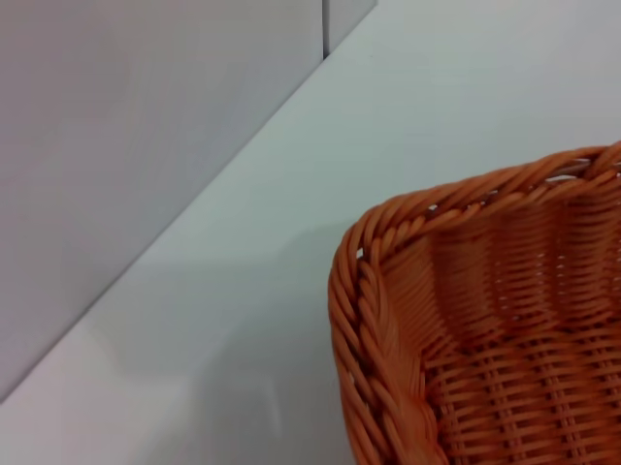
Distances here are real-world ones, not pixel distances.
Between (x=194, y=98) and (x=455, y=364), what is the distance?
0.157 metres

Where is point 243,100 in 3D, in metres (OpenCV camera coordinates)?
(-0.029, -0.064, 0.278)

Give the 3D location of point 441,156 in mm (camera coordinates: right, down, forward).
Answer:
(69, -40, 297)

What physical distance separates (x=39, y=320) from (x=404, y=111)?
20.0cm

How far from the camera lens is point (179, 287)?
0.279m

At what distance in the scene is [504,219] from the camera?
0.213 metres

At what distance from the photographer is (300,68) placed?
30.5cm

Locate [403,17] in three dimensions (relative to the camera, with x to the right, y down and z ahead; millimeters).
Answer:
(55, -121, 331)

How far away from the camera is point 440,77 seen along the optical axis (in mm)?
315

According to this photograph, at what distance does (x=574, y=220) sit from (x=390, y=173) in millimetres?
97

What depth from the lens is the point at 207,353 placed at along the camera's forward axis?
266 mm

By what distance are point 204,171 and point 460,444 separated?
16.7 cm

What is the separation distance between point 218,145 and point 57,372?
4.98 inches

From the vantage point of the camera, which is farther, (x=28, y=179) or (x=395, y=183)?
(x=395, y=183)

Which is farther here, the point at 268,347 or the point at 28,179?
the point at 268,347

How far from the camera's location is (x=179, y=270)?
0.282m

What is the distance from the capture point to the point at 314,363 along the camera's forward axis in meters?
0.262

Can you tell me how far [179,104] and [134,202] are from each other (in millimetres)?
48

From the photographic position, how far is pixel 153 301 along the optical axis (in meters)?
0.277

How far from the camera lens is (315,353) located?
0.865ft
